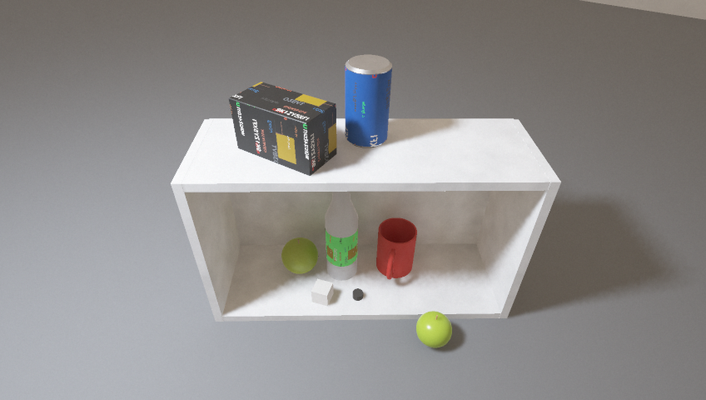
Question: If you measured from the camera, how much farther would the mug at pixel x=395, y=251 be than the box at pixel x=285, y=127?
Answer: 219 mm.

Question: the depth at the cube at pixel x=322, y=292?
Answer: 755 mm.

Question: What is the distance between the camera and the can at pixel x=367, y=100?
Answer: 587 mm.

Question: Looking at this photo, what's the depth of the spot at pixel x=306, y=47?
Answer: 1872 mm.

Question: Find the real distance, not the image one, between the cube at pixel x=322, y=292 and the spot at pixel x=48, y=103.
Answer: 1280 mm.

